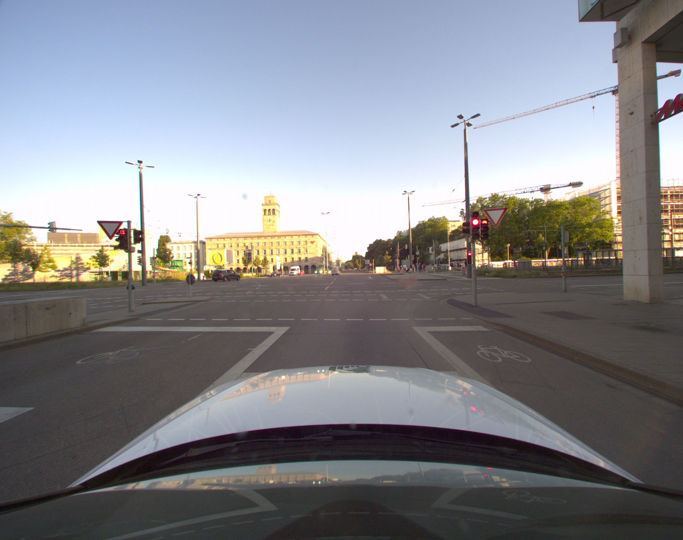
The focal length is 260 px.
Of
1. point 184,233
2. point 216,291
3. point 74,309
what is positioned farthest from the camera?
point 184,233

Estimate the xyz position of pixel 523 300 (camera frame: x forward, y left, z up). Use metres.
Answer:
(10.66, -7.38, -1.32)

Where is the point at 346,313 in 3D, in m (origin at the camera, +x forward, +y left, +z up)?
(8.72, 0.00, -1.53)

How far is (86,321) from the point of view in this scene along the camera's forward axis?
6.70 meters

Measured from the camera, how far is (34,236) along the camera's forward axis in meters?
75.5

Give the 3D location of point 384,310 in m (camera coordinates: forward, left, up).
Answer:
(9.35, -1.41, -1.51)

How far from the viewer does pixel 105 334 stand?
6.17 m

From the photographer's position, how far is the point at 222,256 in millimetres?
75608

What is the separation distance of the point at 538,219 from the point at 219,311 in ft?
275

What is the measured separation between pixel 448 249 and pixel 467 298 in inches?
2476

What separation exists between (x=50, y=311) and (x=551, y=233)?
275 feet

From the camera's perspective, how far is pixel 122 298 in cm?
1763

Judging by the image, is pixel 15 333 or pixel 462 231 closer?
pixel 15 333

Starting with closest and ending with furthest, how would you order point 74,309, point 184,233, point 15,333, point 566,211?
point 15,333 → point 74,309 → point 184,233 → point 566,211

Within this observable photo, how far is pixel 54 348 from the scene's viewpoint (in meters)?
5.04

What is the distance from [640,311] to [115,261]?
8176cm

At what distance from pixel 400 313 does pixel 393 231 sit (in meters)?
31.6

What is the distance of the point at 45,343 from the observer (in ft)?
17.9

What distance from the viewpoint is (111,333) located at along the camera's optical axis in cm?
620

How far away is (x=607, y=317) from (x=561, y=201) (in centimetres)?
7872

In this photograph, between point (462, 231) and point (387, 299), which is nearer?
point (462, 231)

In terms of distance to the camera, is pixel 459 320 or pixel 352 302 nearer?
pixel 459 320

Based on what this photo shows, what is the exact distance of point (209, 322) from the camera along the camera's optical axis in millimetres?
7444
